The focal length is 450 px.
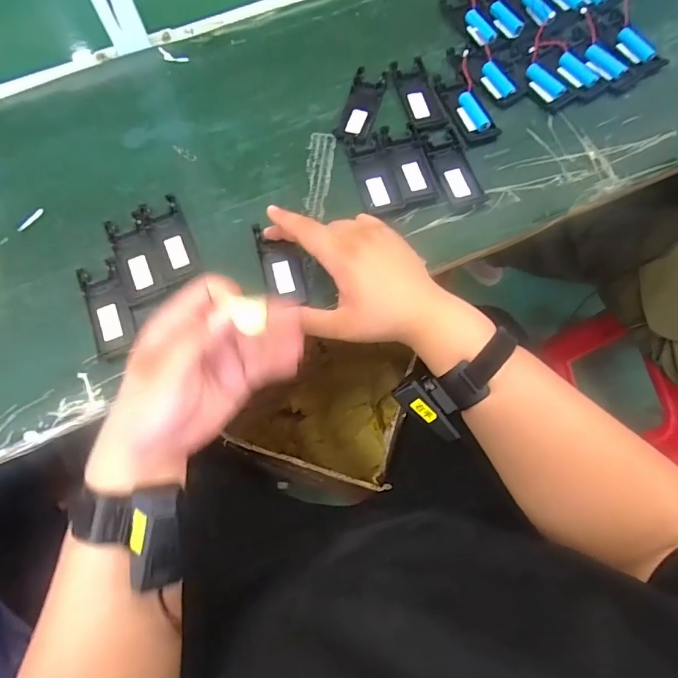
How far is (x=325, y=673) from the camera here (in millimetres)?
264

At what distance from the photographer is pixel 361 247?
385 millimetres

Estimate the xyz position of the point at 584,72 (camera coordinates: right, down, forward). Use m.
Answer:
(0.280, -0.304, 0.514)

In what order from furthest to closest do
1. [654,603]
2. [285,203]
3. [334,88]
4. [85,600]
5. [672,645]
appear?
[334,88]
[285,203]
[85,600]
[654,603]
[672,645]

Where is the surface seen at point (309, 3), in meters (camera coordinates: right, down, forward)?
(-0.036, -0.421, 0.566)

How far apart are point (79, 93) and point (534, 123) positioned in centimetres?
53.0

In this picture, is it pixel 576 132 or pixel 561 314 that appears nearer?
pixel 576 132

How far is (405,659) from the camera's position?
0.264 m

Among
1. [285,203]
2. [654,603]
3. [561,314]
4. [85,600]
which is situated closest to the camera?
[654,603]

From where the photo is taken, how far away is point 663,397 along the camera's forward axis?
2.446 feet

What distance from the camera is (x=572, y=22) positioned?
55.1 cm

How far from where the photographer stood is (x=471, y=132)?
49.9 centimetres

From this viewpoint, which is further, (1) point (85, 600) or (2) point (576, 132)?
(2) point (576, 132)

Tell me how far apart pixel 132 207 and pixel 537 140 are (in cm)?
44.4

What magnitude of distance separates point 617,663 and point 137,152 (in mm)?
592

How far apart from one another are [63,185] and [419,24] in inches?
18.24

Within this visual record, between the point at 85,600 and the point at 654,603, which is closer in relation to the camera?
the point at 654,603

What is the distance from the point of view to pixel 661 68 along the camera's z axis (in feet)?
1.704

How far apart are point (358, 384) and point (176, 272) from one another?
0.665m

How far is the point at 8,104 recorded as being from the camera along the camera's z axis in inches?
20.41

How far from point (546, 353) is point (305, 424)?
59.1cm

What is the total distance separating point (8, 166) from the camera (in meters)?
0.493

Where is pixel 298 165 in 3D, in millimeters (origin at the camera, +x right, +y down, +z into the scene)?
(-44, -190, 494)
